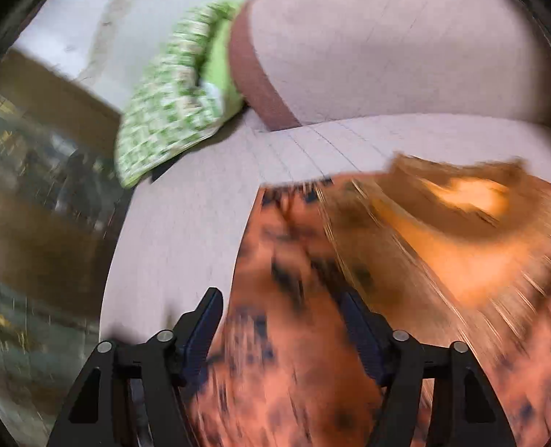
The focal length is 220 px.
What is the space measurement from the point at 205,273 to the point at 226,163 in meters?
0.197

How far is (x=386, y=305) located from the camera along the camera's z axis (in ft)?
0.490

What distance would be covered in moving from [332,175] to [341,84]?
0.120m

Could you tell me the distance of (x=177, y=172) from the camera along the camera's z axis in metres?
0.485

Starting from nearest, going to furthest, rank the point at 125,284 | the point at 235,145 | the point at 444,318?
the point at 444,318 < the point at 235,145 < the point at 125,284

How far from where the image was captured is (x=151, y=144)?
0.408m

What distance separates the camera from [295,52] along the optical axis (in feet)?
0.729

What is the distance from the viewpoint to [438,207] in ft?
0.480

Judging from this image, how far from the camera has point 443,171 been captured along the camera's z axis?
0.156 metres

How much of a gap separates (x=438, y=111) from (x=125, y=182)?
0.741 meters

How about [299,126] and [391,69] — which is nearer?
[391,69]

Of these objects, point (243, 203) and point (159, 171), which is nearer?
point (243, 203)

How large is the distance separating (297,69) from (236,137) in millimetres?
198

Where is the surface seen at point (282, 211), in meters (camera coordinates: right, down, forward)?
(0.007, -0.012, 0.229)

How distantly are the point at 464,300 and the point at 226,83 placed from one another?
0.431m

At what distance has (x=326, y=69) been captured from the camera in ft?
0.728

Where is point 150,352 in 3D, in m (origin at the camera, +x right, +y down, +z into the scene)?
(-0.046, 0.046, 0.062)

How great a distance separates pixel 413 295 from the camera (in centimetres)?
14.1

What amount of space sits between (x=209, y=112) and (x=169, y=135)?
9.9 centimetres

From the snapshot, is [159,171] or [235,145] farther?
[159,171]

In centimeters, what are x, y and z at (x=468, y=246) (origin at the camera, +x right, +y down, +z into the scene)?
(15.1, 1.7, 12.6)

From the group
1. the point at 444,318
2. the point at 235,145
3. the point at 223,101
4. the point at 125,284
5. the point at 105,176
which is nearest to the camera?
the point at 444,318

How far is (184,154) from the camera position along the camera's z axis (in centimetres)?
49.4
